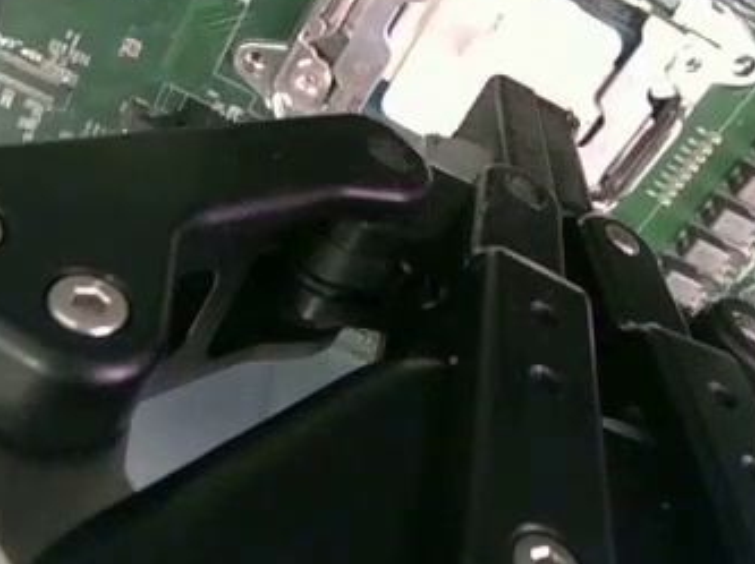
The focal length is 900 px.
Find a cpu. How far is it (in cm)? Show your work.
Pixel: (506, 48)
Edge pixels: (415, 23), (588, 117)
Size in the image = sqrt((588 - 415)^2 + (117 - 23)^2) = 197 px
Real size ≈ 4.4 cm
Distance from the camera = focal length * real size / size in the image = 900 * 4.4 / 197 = 20.1 cm
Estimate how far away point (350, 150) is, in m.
0.109
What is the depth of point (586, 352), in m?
0.091
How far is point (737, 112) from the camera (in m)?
0.209
